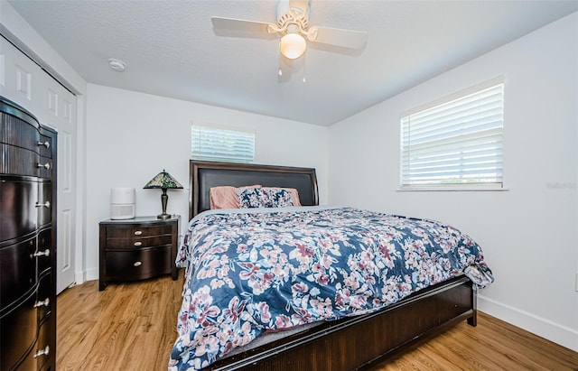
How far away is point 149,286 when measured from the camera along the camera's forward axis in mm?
2562

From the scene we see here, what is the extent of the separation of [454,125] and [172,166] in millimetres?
3448

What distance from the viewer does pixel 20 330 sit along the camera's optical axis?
885mm

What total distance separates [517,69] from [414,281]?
78.7 inches

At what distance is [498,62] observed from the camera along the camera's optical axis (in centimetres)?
205

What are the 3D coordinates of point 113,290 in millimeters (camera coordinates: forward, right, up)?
(2463, -1879, -1120)

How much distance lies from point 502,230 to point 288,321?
2120 mm

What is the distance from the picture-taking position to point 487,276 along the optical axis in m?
1.82

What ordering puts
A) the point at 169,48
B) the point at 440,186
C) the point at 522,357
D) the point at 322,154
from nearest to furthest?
the point at 522,357 < the point at 169,48 < the point at 440,186 < the point at 322,154

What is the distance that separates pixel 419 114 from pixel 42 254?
11.1 ft

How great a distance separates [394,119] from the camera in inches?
121

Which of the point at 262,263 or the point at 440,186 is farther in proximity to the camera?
the point at 440,186

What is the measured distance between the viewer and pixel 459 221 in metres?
2.31

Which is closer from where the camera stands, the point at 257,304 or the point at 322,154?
the point at 257,304

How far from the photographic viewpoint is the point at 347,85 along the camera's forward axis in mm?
2756

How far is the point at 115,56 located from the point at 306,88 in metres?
1.97

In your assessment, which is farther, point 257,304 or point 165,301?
point 165,301

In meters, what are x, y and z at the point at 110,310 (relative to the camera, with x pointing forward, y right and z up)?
(2.05, -1.59, -1.12)

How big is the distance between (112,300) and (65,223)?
0.97 meters

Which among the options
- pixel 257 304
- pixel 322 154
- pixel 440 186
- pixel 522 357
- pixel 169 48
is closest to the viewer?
pixel 257 304

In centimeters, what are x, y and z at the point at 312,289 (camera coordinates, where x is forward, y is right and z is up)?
(112, 11, -50)

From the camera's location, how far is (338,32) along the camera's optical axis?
1.55 meters

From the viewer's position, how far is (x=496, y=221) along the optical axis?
2051mm
